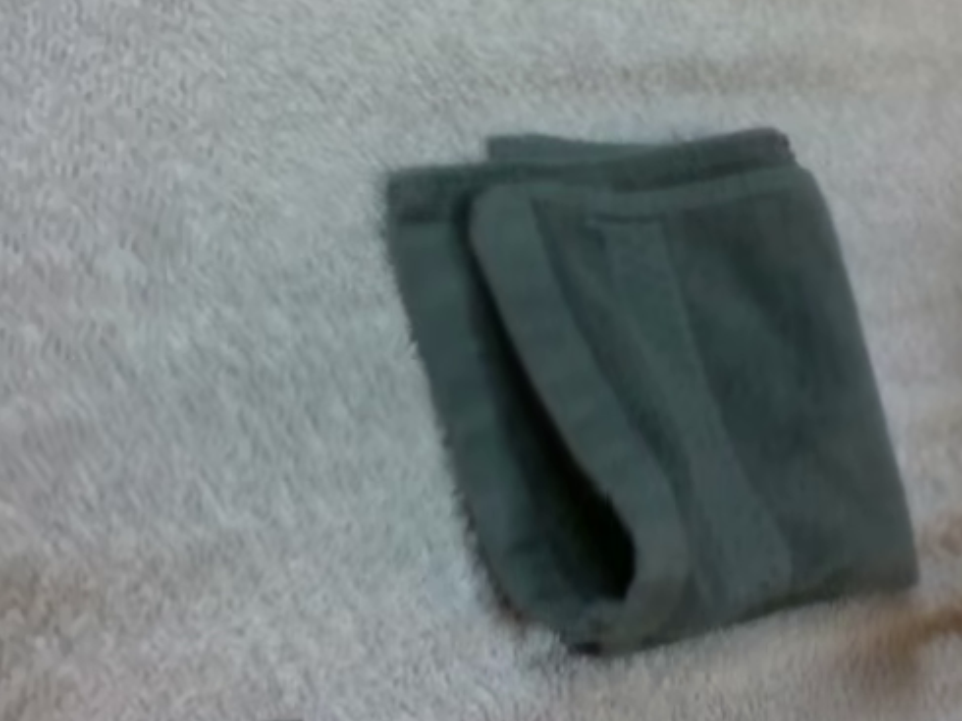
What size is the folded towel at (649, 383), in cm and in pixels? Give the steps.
True size ≈ 15.4 cm
Edges: (585, 142), (714, 628)
Size in pixels = sqrt((714 - 585)^2 + (628 - 142)^2) = 503 px
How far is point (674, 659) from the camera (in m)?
0.360
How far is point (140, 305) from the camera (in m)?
0.282
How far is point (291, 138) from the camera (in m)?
0.312
